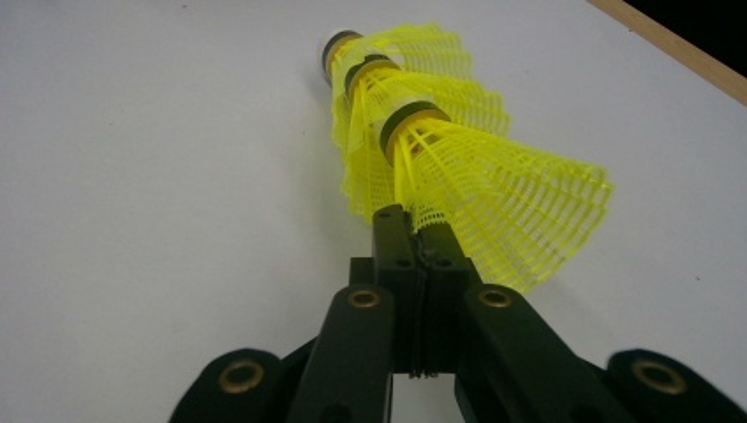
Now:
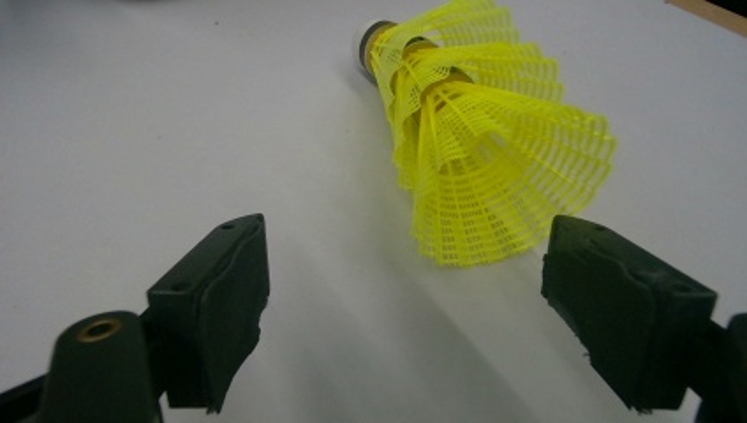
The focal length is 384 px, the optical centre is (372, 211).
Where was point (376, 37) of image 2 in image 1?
[336, 46]
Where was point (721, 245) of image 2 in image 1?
[637, 278]
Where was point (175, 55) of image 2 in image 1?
[134, 40]
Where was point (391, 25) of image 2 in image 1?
[356, 36]
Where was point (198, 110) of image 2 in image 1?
[151, 102]
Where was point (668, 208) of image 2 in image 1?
[596, 239]
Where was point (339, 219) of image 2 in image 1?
[279, 227]
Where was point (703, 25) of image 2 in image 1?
[662, 59]
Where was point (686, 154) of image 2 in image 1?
[622, 186]
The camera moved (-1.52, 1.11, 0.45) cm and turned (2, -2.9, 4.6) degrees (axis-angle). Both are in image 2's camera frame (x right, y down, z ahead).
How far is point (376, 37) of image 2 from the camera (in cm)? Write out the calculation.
Same point in image 1: (336, 46)
Lens distortion: small
Corrected for the turn = (336, 46) rotated by (-2, 2.9, -4.6) degrees = (344, 65)
Disparity in x = 344 - 376 = -32 px
Pixels from centre = 344 - 372 = -28 px
Depth = (focal length · move right - pixels from centre · move ahead) / disparity = (384 · (-1.52) - (-28) · 0.45) / (-32) = (-583.68 - (-12.6)) / (-32) = -571.08 / (-32) = 17.8 cm
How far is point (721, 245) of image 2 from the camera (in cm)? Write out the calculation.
Same point in image 1: (637, 278)
Lens distortion: small
Corrected for the turn = (637, 278) rotated by (-2, 2.9, -4.6) degrees = (674, 271)
Disparity in x = 674 - 721 = -47 px
Pixels from centre = 674 - 372 = 302 px
Depth = (focal length · move right - pixels from centre · move ahead) / disparity = (384 · (-1.52) - 302 · 0.45) / (-47) = (-583.68 - 135.9) / (-47) = -719.58 / (-47) = 15.3 cm
